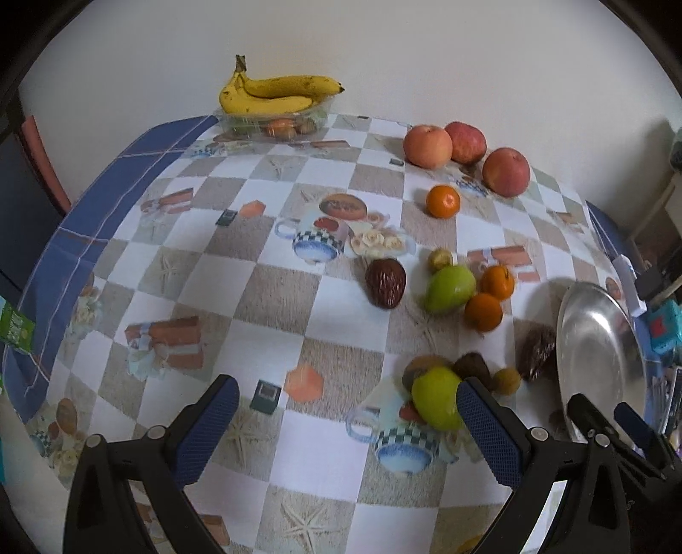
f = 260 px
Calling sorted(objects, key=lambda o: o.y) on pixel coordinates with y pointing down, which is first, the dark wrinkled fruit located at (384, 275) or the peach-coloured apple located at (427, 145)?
The peach-coloured apple.
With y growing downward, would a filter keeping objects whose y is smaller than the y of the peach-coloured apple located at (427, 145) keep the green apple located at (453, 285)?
No.
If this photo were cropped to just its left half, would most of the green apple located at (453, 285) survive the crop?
No.
